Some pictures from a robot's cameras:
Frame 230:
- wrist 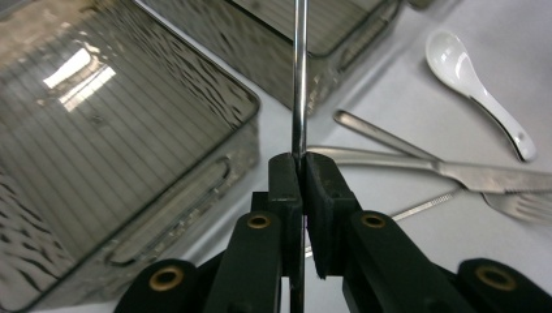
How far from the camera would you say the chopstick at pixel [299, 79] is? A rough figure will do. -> 9 centimeters
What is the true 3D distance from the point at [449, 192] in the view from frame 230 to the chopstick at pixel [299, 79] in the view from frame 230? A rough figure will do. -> 19 centimeters
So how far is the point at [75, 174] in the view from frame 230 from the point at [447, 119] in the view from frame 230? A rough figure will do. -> 32 centimeters
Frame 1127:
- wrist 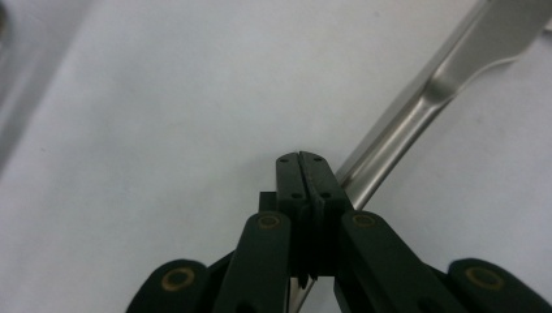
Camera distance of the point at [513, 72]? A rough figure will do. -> 11 centimeters
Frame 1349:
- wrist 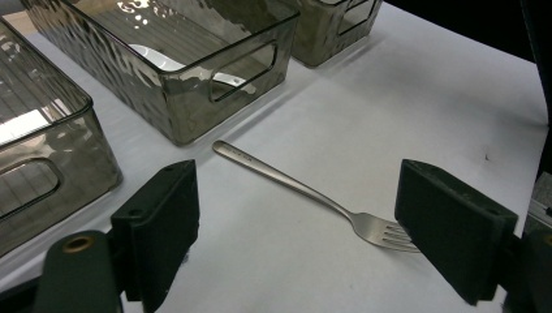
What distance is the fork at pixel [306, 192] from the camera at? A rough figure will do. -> 23 centimeters
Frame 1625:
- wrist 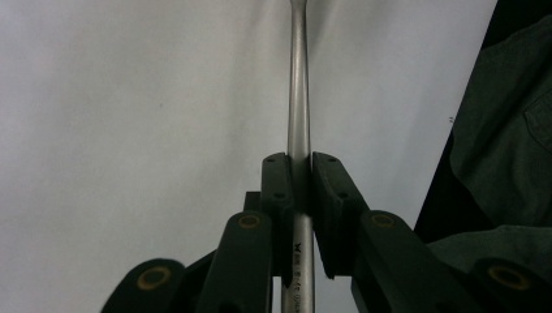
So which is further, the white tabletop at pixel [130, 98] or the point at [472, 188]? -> the point at [472, 188]
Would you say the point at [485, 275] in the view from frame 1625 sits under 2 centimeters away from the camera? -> no
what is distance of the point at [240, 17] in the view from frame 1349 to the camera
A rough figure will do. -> 31 centimeters
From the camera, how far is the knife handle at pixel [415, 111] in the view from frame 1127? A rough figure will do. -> 11 centimeters
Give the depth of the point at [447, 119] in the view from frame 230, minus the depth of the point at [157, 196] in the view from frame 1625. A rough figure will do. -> 11 centimeters
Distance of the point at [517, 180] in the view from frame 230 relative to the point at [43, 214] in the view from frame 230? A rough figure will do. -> 37 centimeters
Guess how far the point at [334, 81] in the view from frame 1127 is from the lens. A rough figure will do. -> 11 centimeters
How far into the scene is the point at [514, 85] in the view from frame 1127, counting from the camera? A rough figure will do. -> 11 centimeters
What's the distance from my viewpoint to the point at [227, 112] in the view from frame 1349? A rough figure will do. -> 26 centimeters
